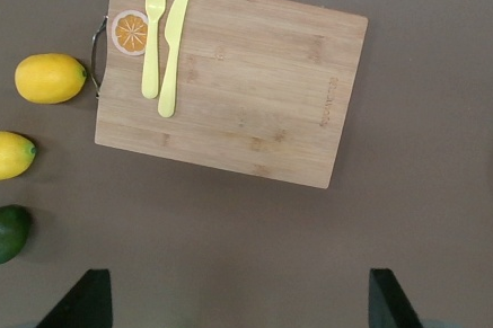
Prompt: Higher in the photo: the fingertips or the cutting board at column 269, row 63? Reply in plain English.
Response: The cutting board at column 269, row 63 is higher in the photo.

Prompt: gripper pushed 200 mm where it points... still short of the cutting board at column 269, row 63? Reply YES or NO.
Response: YES

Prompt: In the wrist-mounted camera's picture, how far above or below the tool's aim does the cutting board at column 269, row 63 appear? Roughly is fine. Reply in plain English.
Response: Estimate: 90 mm up.

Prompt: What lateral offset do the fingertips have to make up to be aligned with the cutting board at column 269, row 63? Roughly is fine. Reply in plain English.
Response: For the cutting board at column 269, row 63: 10 mm to the right.

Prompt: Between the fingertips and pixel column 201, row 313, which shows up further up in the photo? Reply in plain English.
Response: In the photo, the fingertips appear further up.

